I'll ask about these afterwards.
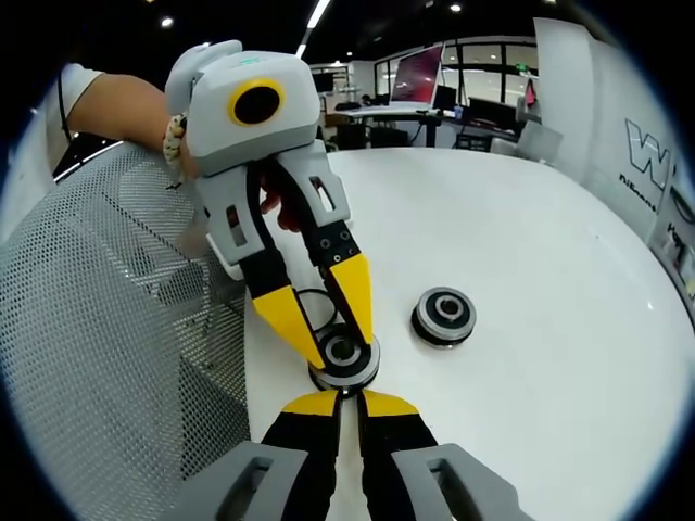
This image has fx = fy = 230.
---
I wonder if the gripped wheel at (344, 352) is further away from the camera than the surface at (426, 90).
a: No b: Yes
a
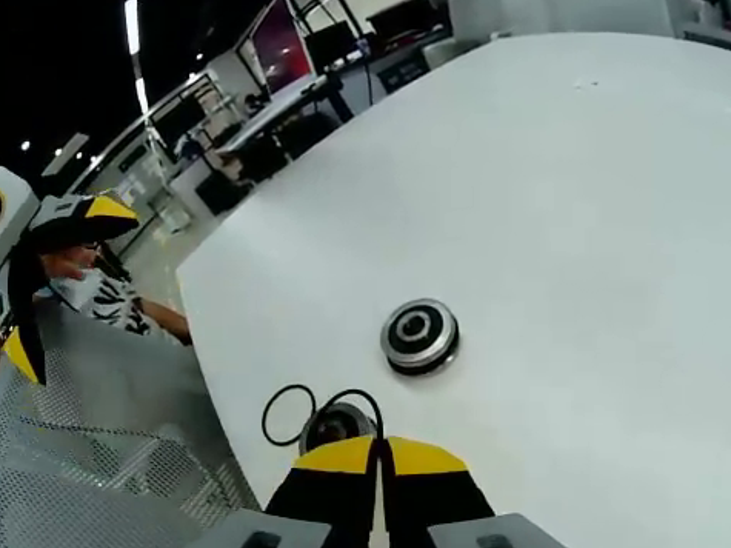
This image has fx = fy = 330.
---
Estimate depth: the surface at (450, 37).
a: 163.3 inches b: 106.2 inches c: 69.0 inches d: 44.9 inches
c
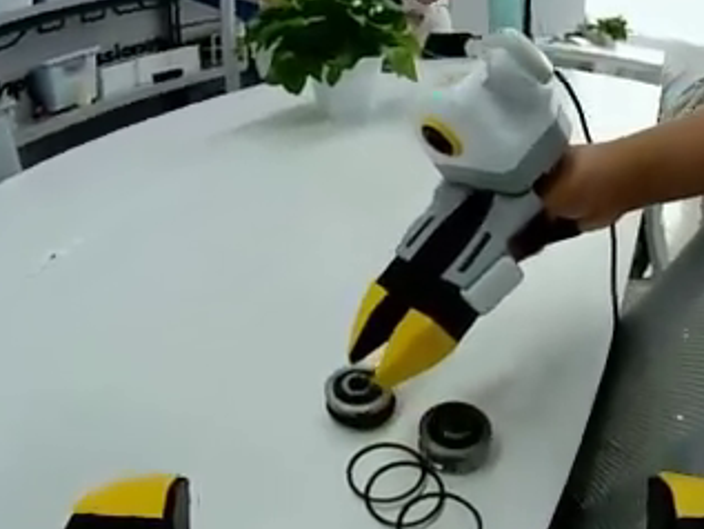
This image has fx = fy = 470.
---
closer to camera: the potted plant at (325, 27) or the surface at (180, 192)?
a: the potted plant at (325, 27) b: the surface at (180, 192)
b
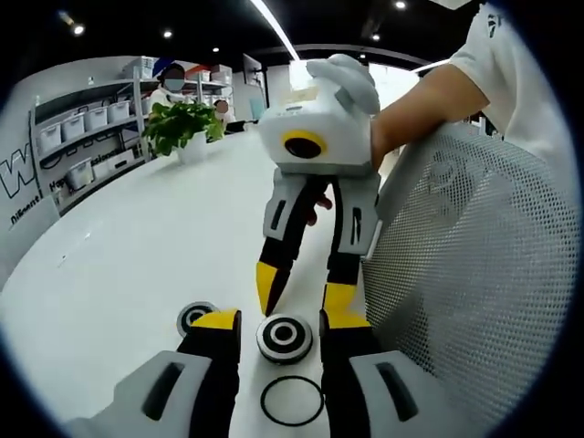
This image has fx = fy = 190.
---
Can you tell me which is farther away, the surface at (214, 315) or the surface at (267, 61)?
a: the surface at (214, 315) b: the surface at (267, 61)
b
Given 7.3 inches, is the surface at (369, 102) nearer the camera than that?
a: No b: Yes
b
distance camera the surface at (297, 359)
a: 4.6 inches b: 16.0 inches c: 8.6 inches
a
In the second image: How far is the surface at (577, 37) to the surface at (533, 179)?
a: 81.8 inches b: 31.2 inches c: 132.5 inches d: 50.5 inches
b
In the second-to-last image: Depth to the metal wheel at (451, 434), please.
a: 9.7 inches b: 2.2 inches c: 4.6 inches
a
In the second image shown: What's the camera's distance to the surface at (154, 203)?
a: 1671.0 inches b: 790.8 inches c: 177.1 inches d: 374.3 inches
c
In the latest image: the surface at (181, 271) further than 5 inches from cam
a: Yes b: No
a
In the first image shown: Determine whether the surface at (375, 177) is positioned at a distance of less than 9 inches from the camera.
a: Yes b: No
b
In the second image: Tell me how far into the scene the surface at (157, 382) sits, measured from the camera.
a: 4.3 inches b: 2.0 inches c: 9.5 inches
c
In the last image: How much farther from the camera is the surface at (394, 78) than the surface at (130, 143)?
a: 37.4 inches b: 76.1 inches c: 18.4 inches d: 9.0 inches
b
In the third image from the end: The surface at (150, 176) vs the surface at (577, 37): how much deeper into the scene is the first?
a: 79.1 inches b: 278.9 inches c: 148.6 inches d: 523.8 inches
c
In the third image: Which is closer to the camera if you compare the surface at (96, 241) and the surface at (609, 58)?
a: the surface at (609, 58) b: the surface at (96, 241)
b
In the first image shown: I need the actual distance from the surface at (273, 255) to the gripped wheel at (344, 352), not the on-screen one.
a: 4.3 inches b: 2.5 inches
b
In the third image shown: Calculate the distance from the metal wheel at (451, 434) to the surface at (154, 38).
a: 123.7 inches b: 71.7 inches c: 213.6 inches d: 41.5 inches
a
